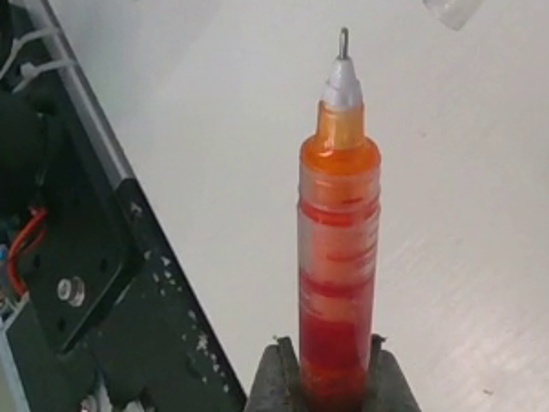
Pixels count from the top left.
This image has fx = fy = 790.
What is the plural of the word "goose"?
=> The plural of "goose" is "geese".
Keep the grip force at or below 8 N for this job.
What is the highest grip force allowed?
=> 8 N
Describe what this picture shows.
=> A dark gripper holds an upright red and orange pen with a metal tip above a pale surface, with black machinery on the left.
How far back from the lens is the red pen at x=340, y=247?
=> 9.4 centimetres.
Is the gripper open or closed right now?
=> The gripper is closed around something.
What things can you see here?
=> pen, gripper fingers, black machinery, red wires, cable ties, screw, clear object, pale surface
